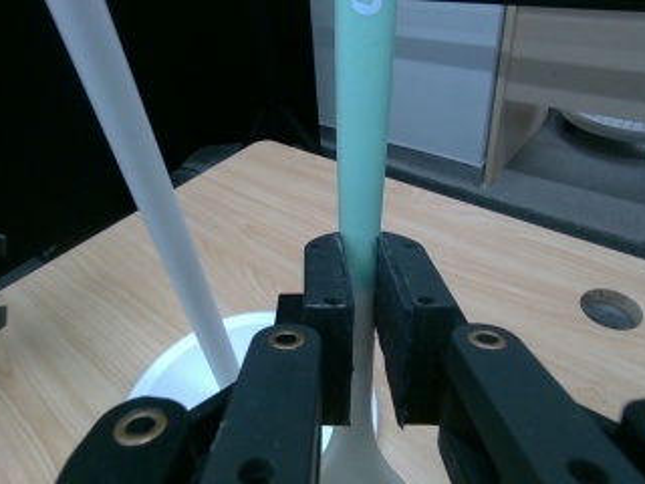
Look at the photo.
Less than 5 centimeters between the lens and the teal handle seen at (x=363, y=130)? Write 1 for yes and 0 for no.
0

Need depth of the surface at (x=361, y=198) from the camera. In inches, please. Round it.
4 inches

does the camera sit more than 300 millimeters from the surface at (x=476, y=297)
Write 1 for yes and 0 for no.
1

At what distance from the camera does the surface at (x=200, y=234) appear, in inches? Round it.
22 inches

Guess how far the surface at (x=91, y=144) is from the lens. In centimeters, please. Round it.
149 centimeters

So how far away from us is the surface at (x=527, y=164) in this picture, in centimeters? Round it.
167 centimeters

